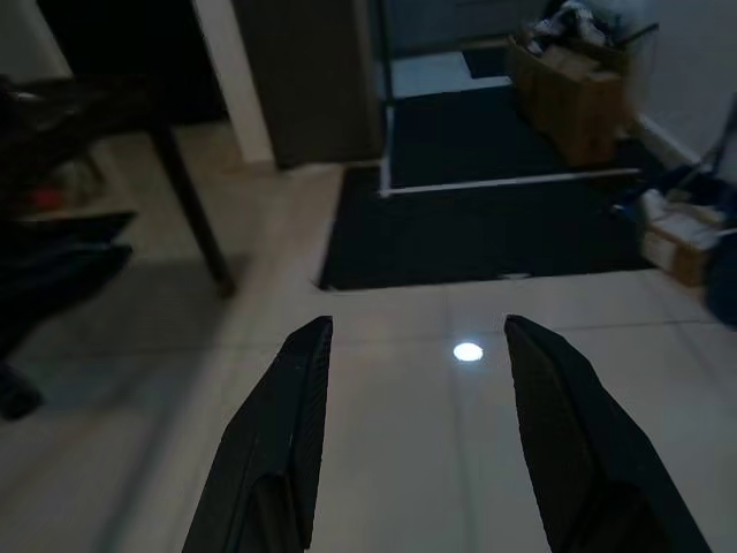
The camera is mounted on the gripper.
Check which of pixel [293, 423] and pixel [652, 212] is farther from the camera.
pixel [652, 212]
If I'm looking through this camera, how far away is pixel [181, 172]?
119.6 centimetres
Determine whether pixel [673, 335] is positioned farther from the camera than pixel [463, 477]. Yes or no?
yes
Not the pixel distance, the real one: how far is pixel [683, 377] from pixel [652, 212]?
50.2 centimetres
